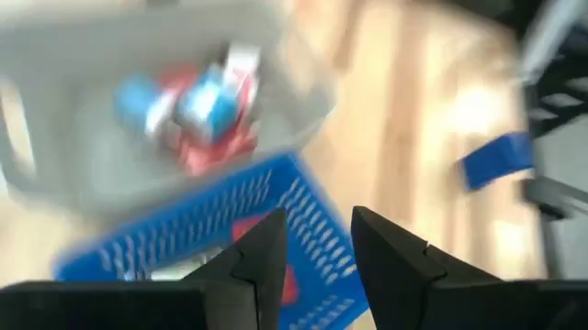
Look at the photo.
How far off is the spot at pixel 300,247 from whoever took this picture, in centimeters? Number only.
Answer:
23.4
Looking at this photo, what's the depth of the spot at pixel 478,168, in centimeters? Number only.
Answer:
29.9
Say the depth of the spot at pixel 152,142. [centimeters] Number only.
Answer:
24.5
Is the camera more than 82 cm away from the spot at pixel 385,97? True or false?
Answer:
False.
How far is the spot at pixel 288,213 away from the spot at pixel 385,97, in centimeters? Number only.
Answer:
18.8
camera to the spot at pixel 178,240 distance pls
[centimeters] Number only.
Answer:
20.1
